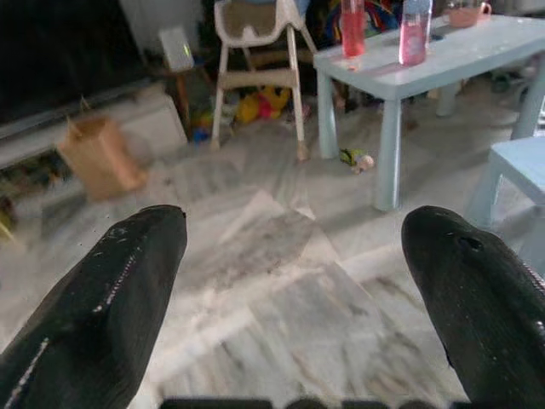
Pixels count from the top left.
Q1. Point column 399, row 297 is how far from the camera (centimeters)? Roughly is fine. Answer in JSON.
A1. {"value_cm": 98}

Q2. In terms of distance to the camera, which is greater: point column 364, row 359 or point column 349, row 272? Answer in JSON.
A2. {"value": "point column 349, row 272"}

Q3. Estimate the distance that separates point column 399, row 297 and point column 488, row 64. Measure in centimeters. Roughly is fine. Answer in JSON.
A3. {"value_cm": 75}

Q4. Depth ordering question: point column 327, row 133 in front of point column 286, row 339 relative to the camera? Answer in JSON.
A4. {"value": false}

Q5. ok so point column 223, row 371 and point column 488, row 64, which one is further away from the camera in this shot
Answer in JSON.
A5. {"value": "point column 488, row 64"}

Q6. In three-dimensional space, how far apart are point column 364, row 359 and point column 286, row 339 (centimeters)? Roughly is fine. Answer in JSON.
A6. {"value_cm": 21}

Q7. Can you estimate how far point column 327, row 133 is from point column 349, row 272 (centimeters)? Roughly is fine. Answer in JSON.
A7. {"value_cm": 67}

